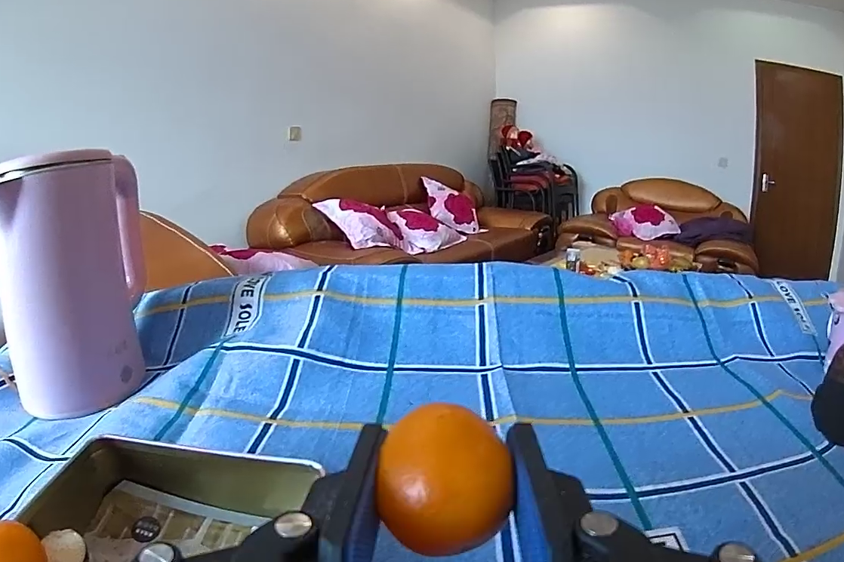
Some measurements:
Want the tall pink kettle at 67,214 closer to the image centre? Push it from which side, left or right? Left.
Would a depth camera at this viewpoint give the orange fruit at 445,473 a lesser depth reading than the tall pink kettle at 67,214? Yes.
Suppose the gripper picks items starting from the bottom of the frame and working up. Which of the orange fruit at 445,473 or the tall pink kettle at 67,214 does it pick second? The tall pink kettle.
